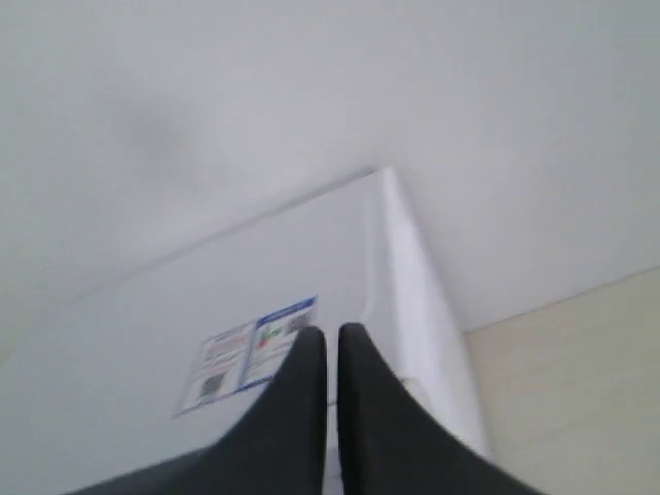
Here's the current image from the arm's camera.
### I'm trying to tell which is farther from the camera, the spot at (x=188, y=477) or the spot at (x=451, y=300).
spot at (x=451, y=300)

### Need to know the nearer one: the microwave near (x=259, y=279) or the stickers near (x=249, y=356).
stickers

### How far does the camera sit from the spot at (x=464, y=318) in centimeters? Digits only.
64.1

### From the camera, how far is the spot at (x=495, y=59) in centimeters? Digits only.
47.1

